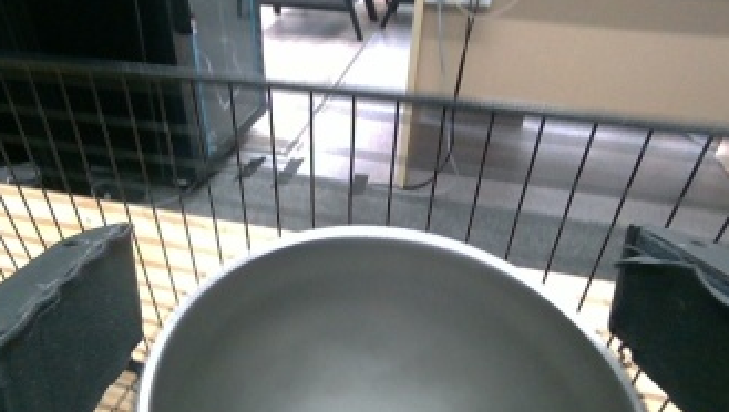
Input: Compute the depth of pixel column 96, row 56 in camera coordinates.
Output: Roughly 119.5 centimeters
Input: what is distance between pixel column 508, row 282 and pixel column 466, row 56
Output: Roughly 131.7 centimeters
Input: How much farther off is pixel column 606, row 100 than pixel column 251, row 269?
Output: Roughly 123.3 centimeters
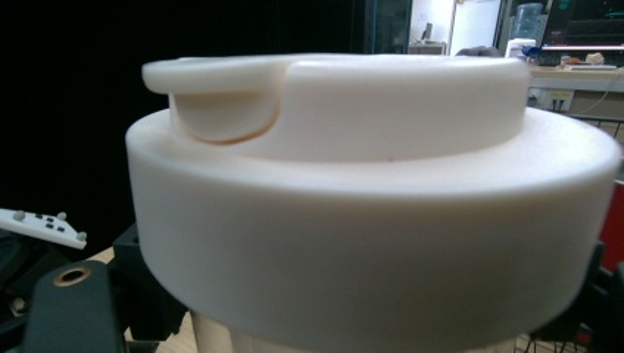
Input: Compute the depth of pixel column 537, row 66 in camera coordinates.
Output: Roughly 142.1 centimeters
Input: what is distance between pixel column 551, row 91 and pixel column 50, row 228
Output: Roughly 159.4 centimeters
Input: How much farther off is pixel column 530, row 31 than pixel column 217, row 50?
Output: Roughly 217.7 centimeters
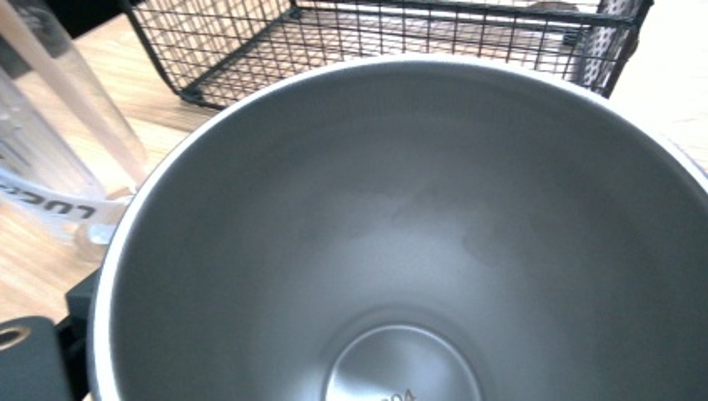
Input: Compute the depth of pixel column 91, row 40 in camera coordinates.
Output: Roughly 46.6 centimeters
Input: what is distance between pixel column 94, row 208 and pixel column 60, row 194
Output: Roughly 1.7 centimeters
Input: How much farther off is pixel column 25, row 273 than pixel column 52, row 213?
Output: Roughly 4.2 centimeters
